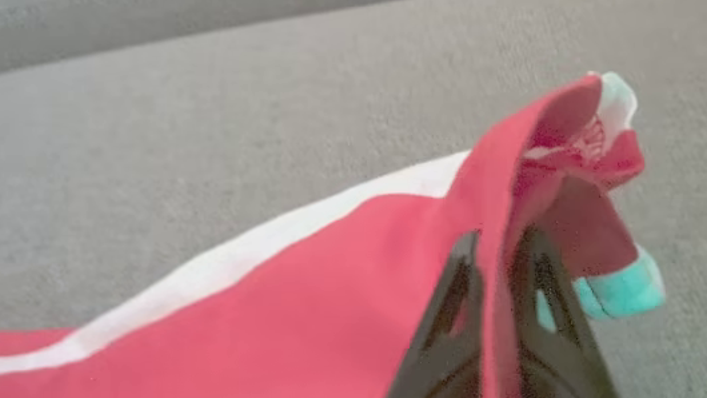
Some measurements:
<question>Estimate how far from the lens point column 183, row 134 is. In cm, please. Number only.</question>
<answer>34.1</answer>
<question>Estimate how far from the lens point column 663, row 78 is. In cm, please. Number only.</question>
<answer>28.8</answer>
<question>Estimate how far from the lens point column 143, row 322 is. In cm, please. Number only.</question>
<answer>24.3</answer>
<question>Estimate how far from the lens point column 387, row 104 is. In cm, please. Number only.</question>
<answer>32.0</answer>
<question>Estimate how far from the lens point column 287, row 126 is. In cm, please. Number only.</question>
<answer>32.7</answer>
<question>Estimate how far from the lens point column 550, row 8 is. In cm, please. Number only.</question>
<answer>34.8</answer>
